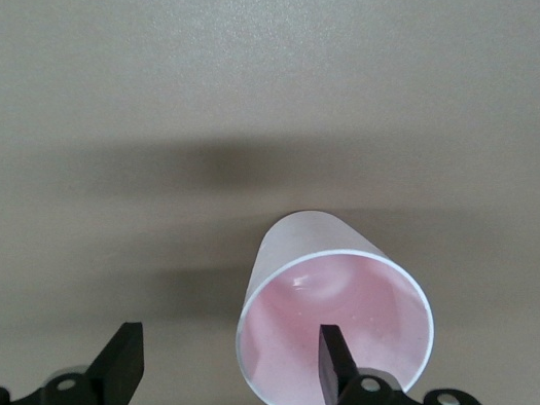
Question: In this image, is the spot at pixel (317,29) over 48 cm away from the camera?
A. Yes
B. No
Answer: B

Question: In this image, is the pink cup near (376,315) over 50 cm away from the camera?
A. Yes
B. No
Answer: B

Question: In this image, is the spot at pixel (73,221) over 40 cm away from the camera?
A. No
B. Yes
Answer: A

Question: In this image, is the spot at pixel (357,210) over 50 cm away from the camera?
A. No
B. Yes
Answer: A

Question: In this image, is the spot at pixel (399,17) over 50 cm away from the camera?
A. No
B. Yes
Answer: A

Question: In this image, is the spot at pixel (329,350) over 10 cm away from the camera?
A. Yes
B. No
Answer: A

